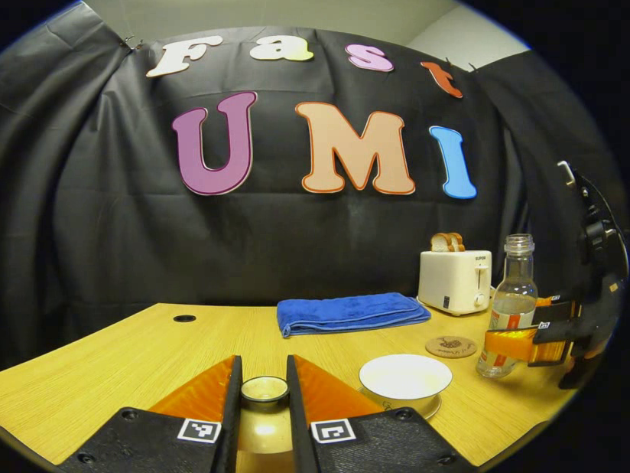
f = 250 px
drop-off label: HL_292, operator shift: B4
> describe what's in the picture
A gripper reaches over a wooden table with several household items on it, in front of a black curtain with colourful letters.
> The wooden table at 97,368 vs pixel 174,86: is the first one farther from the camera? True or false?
False.
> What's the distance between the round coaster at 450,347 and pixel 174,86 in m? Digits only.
1.080
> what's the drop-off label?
HL_292
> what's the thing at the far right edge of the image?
It's another black gripper with orange fingers, holding a clear bottle.
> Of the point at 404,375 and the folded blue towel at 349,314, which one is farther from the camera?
folded blue towel
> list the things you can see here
table, towel, toaster, bottle, coaster, white round dish, wall letters, grippers
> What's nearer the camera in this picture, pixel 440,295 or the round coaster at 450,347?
round coaster at 450,347
